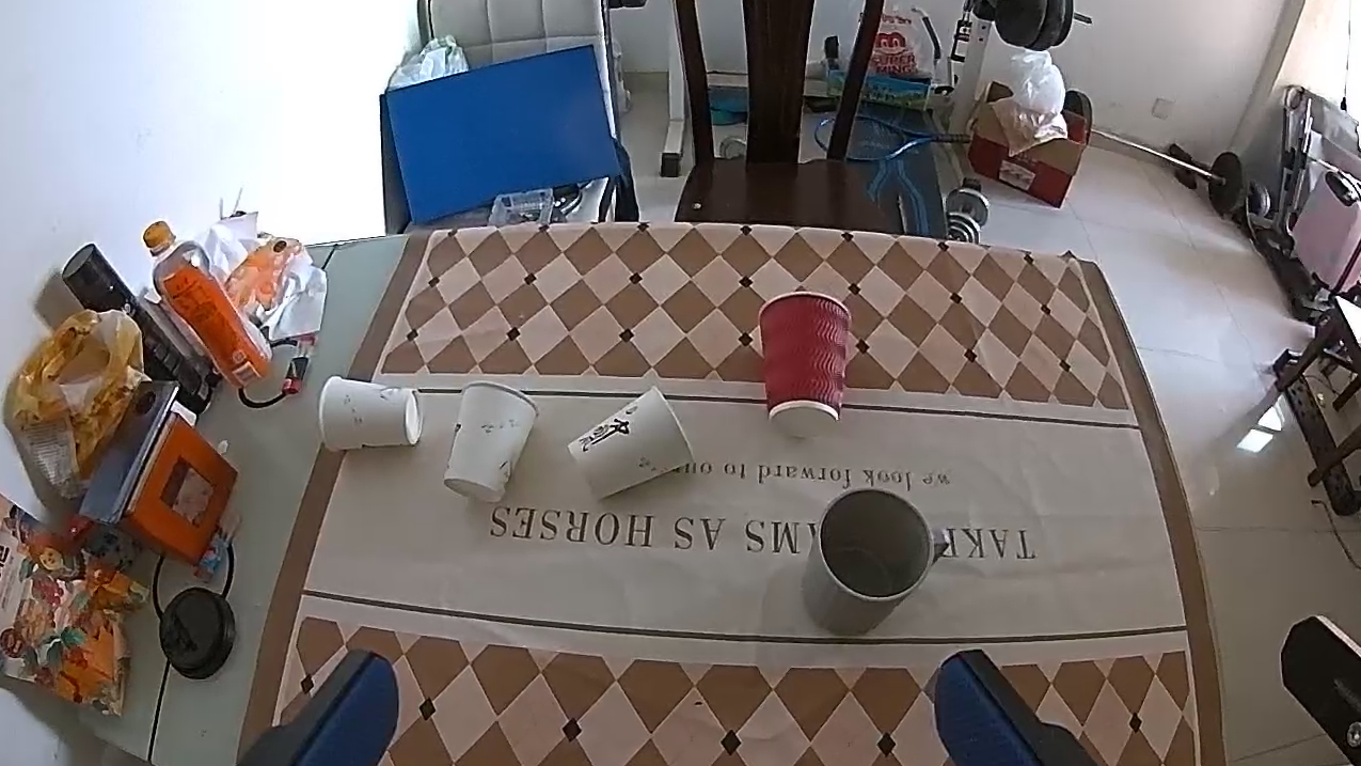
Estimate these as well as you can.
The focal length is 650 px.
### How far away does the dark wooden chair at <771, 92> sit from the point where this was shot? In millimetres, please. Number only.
1229

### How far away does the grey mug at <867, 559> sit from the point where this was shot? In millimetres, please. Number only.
496

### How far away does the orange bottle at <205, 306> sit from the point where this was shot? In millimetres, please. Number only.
561

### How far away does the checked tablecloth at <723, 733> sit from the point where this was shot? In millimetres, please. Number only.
469

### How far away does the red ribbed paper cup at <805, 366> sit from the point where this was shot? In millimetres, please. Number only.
558

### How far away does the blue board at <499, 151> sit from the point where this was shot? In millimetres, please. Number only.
1202

